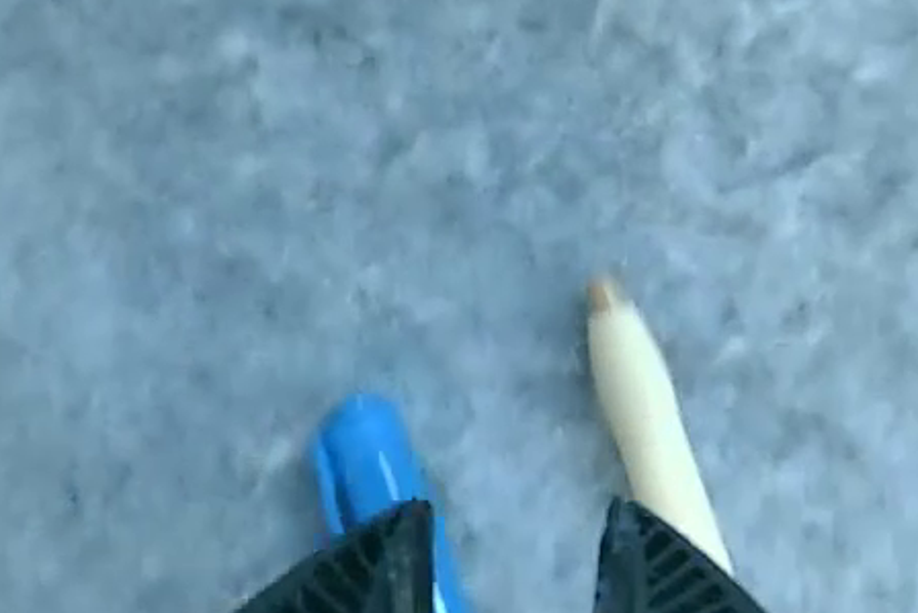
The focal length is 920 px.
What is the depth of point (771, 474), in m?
0.147
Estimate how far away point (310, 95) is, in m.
0.143
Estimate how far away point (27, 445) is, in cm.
14.8
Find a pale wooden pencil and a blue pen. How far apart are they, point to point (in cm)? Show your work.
Pale wooden pencil: at (646, 411), depth ~ 14.1 cm
Blue pen: at (380, 486), depth ~ 13.9 cm
Offset across the image ~ 4.2 cm
Depth offset = 14.1 - 13.9 = 0.2 cm
Total distance = sqrt(offset across the image**2 + depth offset**2) = sqrt(4.2**2 + 0.2**2) = 4.2 cm
